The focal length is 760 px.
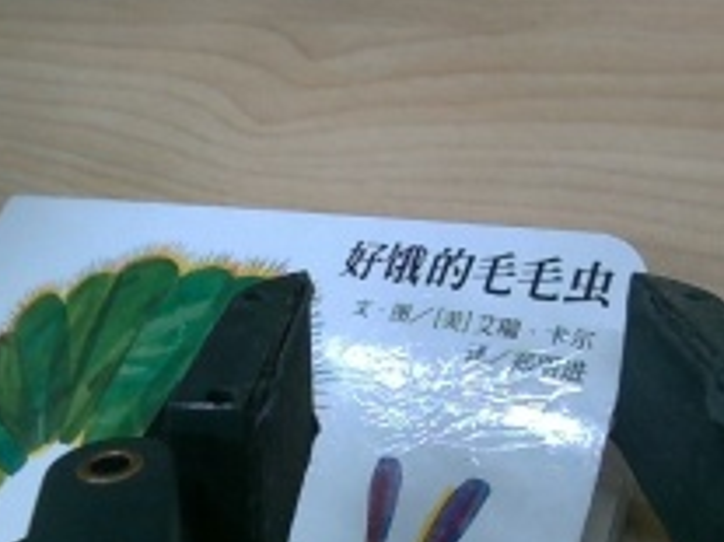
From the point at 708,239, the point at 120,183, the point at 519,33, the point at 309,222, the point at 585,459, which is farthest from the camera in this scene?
the point at 120,183

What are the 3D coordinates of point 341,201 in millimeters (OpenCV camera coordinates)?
(-5, -17, 186)

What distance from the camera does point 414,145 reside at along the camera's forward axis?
0.607ft

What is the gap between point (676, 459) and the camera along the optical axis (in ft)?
0.269

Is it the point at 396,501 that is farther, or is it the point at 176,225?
the point at 176,225

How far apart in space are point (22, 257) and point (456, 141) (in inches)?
4.56

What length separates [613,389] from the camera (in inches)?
4.38

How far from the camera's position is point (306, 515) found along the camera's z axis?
0.119 m

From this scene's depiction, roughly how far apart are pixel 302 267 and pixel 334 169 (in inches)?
1.58

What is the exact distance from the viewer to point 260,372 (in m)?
0.077

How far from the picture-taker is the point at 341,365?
0.135m

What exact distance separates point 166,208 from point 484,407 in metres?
0.107

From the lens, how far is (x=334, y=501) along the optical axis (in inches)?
4.66

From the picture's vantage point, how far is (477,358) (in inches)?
4.74

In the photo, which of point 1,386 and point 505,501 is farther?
point 1,386

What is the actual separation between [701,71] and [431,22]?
7.5 centimetres

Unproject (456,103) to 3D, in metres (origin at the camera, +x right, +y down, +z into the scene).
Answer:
(0.024, -0.041, 0.187)

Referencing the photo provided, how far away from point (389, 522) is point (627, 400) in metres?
0.048

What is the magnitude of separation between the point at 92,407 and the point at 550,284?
10.0 centimetres

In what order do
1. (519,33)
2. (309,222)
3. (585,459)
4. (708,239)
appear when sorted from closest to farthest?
(585,459) → (708,239) → (309,222) → (519,33)

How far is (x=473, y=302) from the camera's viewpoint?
12.9cm

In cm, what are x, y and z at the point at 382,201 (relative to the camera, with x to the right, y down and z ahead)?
(0.5, -1.6, 18.0)
